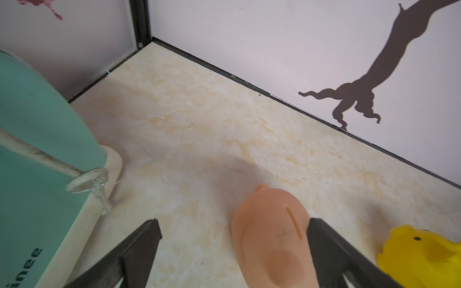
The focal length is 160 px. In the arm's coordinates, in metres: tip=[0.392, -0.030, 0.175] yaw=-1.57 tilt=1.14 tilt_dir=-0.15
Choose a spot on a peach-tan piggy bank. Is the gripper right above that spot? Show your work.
Peach-tan piggy bank: at (271, 239)
Spot straight below the gripper: (196, 250)
Gap right in the image: about 0.064 m
Gap up in the image: about 0.004 m
Image right, in the arm's axes = (cos(yaw), sin(yaw)) = (cos(-1.57), sin(-1.57)) = (0.001, -1.000)
Image up, in the arm's axes = (-sin(yaw), cos(yaw)) = (1.000, 0.001)
Move = gap right * image right + gap up * image up = 0.064 * (0.001, -1.000) + 0.004 * (1.000, 0.001) = (0.004, -0.064) m
New position = tip + move = (0.392, -0.030) + (0.004, -0.064) = (0.396, -0.094) m
Distance to move = sqrt(0.004^2 + (-0.064)^2) = 0.064 m
Lined up (within 0.02 m)? 0.064 >= 0.02, so no
